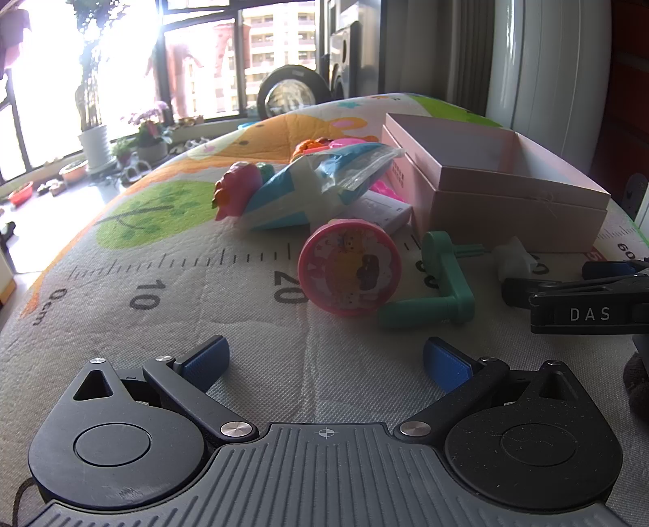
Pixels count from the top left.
The pink round toy at (350, 271): which way does the green crank handle have to move to get there, right or left?
Answer: Left.
Is the measured width of the pink round toy at (350, 271) above 2.5 cm?
Answer: Yes.
How far should the green crank handle at (460, 292) move left/right, up/down and forward/back, in the camera's frame, to reach where the white star at (513, 259) is? Report lengths in centimetres.
Answer: Right: 5.6 cm; up: 2.0 cm; forward: 2.4 cm.
